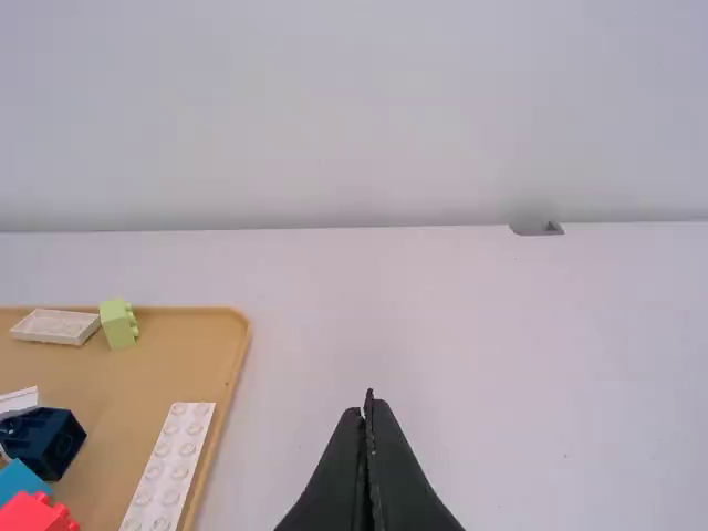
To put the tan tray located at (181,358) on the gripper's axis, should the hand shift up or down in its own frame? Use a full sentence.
In the gripper frame, the vertical direction toward the tan tray located at (181,358) is down.

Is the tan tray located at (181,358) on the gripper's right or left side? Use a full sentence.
With the gripper as reference, the tan tray located at (181,358) sits to the left.

